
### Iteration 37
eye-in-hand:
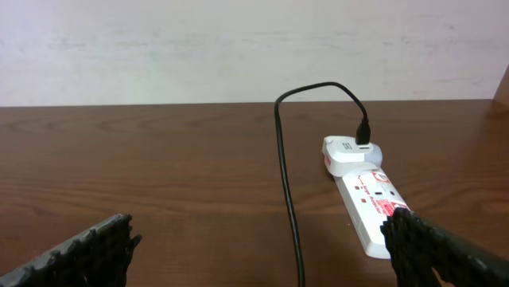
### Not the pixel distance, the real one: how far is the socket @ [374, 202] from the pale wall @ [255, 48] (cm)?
~40.1 cm


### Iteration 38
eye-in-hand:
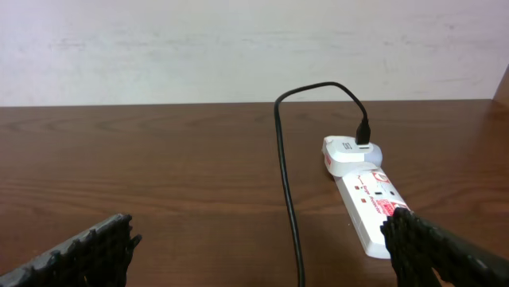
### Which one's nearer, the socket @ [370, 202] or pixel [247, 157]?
the socket @ [370, 202]

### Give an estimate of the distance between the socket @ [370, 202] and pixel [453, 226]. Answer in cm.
~9.8 cm


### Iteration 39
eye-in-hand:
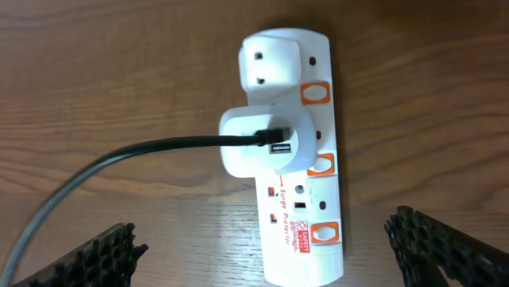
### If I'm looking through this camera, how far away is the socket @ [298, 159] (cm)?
~16.7 cm


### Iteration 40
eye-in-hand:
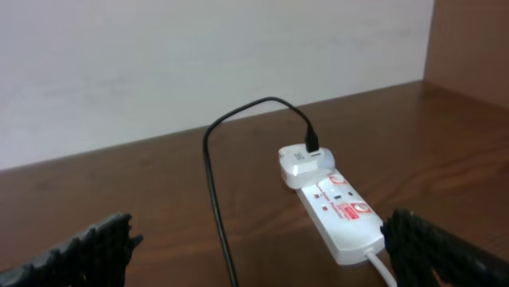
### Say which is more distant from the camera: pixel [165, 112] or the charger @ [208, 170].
pixel [165, 112]

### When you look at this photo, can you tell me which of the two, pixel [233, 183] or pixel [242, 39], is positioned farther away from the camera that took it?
pixel [242, 39]

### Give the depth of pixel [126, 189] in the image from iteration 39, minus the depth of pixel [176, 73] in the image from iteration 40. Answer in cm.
-26.2 cm

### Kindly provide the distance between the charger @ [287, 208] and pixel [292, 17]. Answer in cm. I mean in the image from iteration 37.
~39.8 cm

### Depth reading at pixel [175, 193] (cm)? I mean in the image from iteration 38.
~35.5 cm

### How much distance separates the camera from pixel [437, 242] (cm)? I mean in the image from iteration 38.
~7.0 cm

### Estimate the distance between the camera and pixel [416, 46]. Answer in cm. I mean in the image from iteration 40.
~62.2 cm

